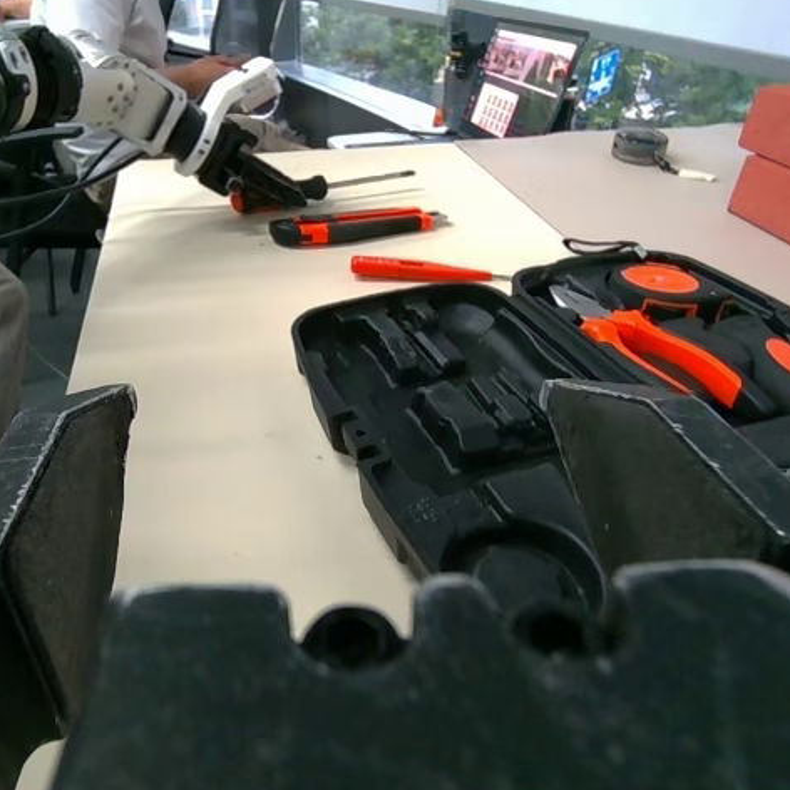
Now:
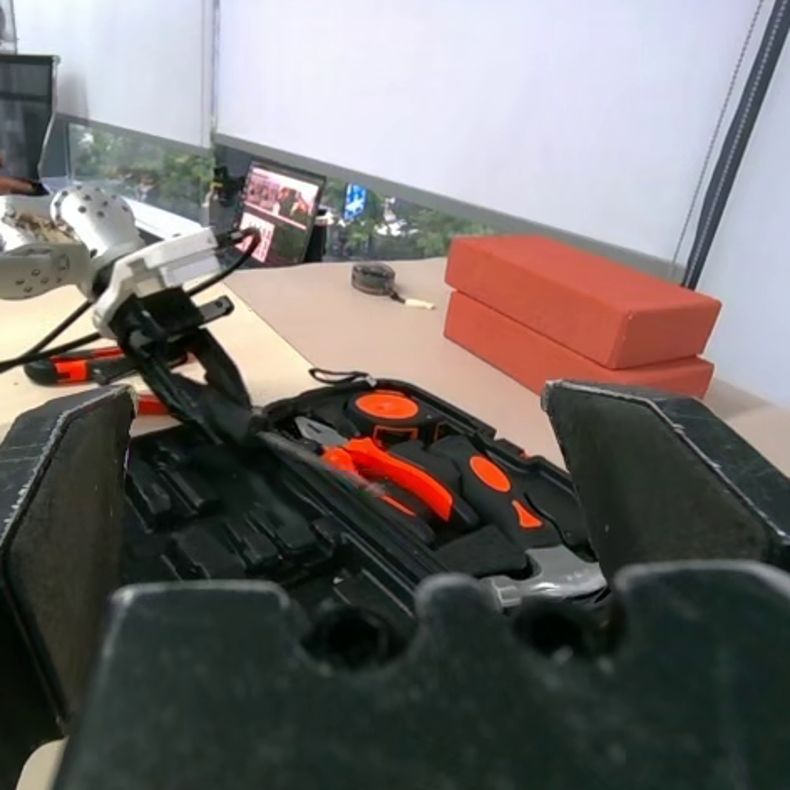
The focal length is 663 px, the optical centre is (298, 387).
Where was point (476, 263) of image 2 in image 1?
[787, 117]
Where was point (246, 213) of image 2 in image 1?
[487, 84]
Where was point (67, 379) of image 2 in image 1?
[310, 241]
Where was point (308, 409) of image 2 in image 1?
[565, 278]
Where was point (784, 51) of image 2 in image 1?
out of view
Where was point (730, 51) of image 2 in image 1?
out of view
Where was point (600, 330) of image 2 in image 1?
out of view
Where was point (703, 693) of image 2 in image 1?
on the gripper
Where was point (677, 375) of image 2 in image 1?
out of view
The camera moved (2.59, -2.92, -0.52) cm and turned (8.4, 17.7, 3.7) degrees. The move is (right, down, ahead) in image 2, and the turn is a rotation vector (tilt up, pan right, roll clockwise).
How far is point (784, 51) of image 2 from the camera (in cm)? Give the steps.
Match in image 1: out of view, so can't triangulate
Depth by eye ~ 69.6 cm
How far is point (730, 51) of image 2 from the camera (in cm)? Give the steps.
Match in image 1: out of view, so can't triangulate
Depth by eye ~ 74.4 cm
